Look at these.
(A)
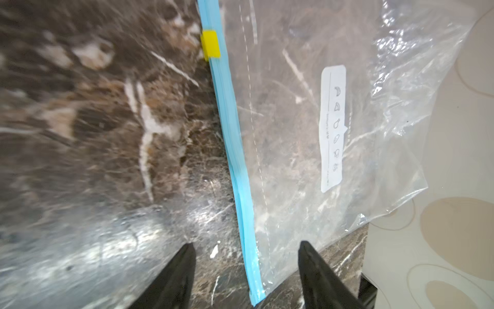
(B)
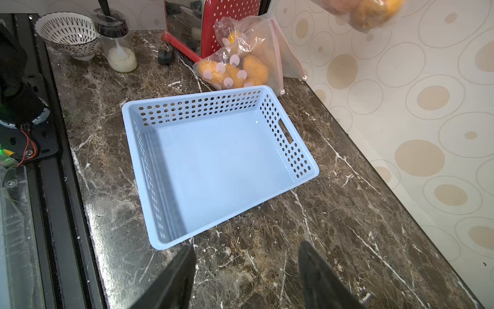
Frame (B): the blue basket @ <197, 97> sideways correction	109 millimeters to the left.
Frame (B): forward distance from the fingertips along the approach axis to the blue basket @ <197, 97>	325 millimeters.
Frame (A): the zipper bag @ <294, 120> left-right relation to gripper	Right.
